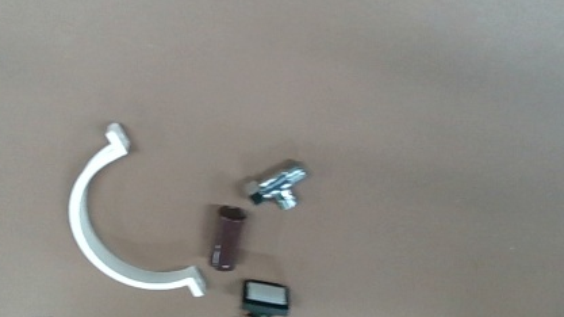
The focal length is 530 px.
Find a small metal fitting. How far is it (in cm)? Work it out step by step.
Pixel: (273, 187)
Opposite edges: (255, 203), (306, 176)
Size in pixels = √((306 - 255)² + (203 - 176)²) = 58 px
True size ≈ 5.7 cm
Depth = focal length · true size / size in pixels = 530 · 5.7 / 58 = 52.1 cm
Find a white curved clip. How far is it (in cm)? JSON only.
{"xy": [126, 274], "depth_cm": 54.8}
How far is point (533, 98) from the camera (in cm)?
50.1
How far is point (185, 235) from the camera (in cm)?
55.0
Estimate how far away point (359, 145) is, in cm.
51.7
